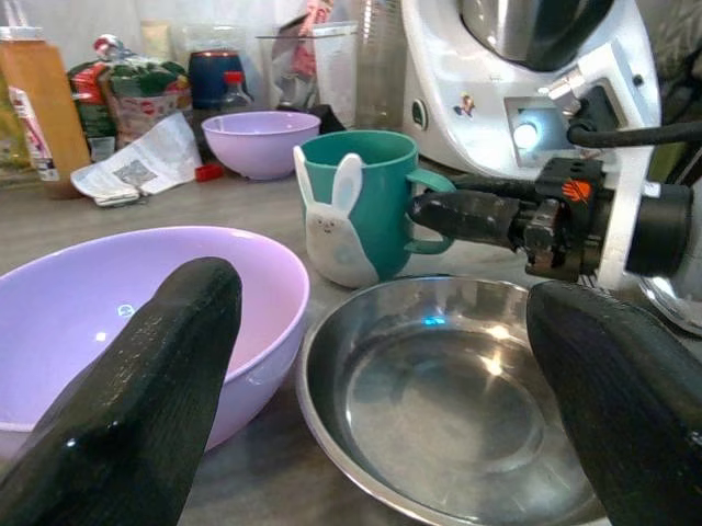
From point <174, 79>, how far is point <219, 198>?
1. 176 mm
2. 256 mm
1
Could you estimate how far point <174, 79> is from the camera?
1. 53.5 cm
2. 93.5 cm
1
